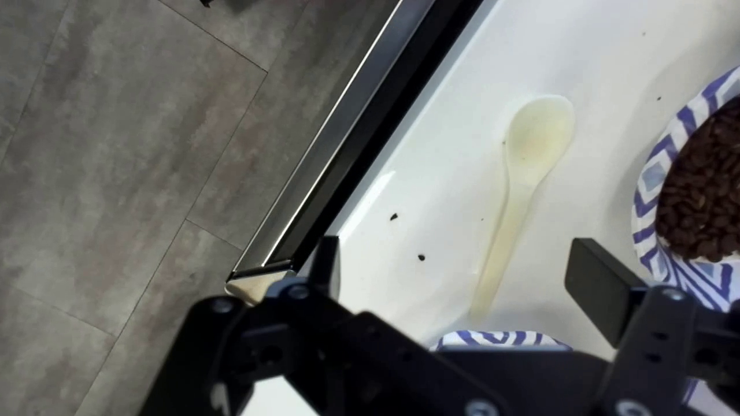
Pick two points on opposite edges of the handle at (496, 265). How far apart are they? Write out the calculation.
True size ≈ 9.4 cm
Edges: (478, 321), (522, 186)
Size in pixels = √((522 - 478)² + (321 - 186)²) = 142 px
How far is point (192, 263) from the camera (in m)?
1.23
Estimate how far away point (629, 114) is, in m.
0.24
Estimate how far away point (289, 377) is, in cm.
11.6
